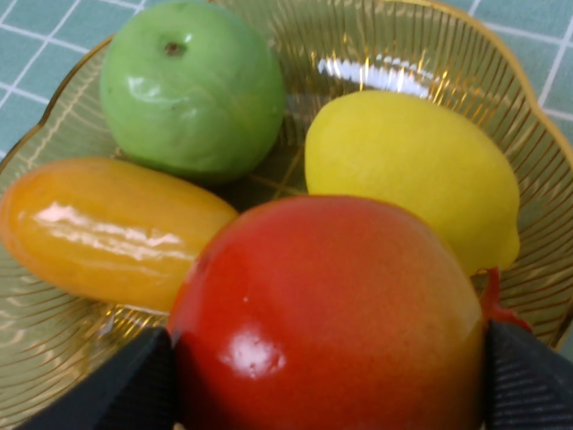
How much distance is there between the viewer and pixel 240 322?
0.099 metres

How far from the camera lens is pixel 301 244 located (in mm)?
105

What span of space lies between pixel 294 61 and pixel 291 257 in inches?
6.84

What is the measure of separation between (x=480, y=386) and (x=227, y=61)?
0.144m

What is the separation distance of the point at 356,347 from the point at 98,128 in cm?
19.5

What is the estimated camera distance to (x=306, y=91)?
0.842ft

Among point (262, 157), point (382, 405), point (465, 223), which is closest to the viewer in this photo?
point (382, 405)

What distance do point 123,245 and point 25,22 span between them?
21.4 cm

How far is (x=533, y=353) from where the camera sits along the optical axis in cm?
10.1

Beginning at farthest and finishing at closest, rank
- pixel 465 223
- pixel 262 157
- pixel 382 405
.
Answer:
1. pixel 262 157
2. pixel 465 223
3. pixel 382 405

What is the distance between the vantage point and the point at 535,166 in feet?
0.644

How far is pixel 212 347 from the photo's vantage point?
0.101 metres

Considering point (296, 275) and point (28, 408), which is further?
point (28, 408)

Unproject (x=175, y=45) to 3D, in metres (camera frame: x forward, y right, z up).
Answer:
(0.201, -0.041, 0.062)

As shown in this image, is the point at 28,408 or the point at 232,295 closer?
the point at 232,295

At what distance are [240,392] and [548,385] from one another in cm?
5.2

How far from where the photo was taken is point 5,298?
22.0 centimetres

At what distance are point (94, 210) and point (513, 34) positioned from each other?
0.202 m

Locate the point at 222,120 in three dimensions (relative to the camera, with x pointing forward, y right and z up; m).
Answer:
(0.205, -0.024, 0.036)

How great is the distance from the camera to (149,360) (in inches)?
3.76

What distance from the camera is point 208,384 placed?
0.101m

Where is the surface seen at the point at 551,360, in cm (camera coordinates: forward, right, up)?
(9.8, 4.9, -2.7)
